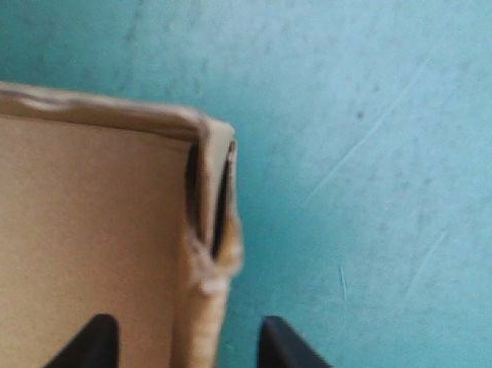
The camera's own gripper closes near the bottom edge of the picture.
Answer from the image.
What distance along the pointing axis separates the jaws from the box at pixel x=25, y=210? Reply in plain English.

The box at pixel x=25, y=210 lies ahead of the gripper tips, along the gripper axis, by 7 cm.

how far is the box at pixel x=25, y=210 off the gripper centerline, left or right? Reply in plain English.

The horizontal offset in the image from the tool tip to the box at pixel x=25, y=210 is 6 cm left.

